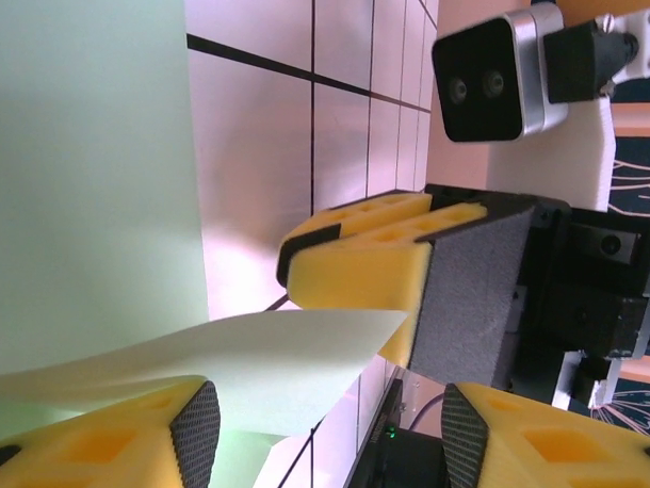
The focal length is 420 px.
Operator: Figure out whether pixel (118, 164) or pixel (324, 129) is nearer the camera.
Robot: pixel (118, 164)
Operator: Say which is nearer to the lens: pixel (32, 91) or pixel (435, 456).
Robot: pixel (32, 91)
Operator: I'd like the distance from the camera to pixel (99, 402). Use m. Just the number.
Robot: 0.09
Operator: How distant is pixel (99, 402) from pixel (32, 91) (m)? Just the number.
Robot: 0.06
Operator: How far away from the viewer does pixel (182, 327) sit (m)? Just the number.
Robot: 0.13
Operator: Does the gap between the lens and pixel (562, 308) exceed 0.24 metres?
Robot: No
